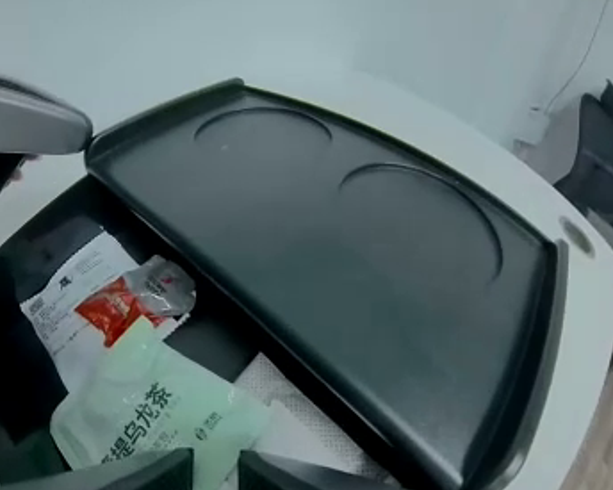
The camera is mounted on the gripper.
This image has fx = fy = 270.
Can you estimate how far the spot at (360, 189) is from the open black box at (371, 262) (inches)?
1.9
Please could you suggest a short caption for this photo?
Packets in a black tray on a white table
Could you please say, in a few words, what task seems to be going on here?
Possibly picking up a tea packet
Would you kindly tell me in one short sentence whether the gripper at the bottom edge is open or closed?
The gripper appears to be open, with a gap between its fingers.
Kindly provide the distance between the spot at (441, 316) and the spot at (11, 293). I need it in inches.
9.6
